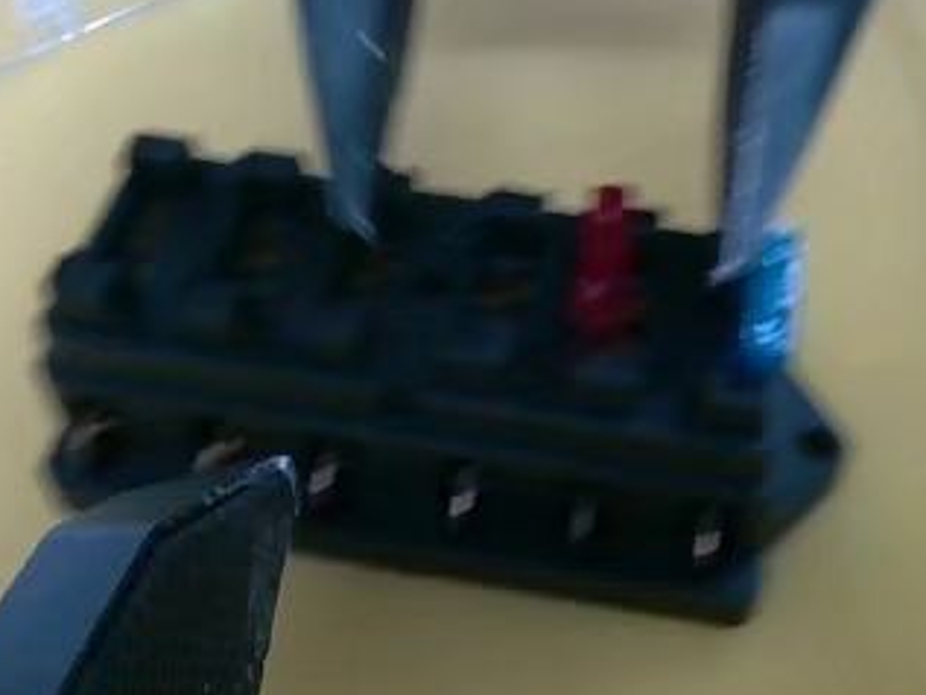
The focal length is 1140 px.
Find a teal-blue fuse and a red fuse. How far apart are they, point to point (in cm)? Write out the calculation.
Teal-blue fuse: pixel (766, 305), depth ≈ 14.0 cm
Red fuse: pixel (609, 255), depth ≈ 14.1 cm
Difference across the image ≈ 2.0 cm
Depth difference = 14.1 − 14.0 = 0.1 cm
Straight-line distance = √(difference across the image² + depth difference²) = √(2.0² + 0.1²) = 2.0 cm
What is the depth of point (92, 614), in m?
0.067
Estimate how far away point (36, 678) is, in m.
0.063
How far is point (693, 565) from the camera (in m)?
0.140
